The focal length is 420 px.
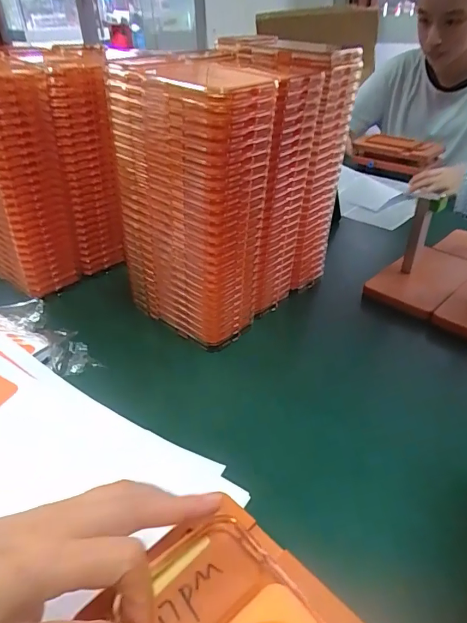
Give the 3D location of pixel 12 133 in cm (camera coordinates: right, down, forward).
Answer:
(-25.1, -20.2, 47.8)

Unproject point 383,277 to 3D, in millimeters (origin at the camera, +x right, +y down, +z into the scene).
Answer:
(221, -49, 619)

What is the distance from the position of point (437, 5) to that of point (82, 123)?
0.863 m

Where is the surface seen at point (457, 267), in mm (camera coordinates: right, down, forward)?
(328, -64, 615)

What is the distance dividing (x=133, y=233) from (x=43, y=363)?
182mm

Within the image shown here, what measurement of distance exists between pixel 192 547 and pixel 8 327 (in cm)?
38.2

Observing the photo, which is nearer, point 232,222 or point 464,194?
point 232,222

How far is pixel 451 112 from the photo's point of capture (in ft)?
3.738

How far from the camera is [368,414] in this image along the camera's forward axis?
473 mm

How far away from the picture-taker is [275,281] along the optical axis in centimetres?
54.5

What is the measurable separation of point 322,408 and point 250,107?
31.0cm

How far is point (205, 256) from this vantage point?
1.416 feet

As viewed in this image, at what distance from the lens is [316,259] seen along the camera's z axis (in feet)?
2.006

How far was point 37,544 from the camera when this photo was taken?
195mm

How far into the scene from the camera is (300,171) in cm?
47.7

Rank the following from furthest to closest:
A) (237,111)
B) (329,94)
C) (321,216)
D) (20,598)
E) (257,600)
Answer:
(321,216) → (329,94) → (237,111) → (257,600) → (20,598)

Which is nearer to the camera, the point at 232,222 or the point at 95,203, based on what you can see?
the point at 232,222

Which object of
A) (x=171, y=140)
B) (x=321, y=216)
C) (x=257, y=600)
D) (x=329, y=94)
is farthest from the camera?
(x=321, y=216)

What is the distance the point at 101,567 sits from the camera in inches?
7.55

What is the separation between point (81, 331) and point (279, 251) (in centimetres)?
26.8

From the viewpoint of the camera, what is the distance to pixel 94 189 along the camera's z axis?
1.921 feet

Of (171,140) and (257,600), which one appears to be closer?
(257,600)

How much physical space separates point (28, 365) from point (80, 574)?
0.328 metres
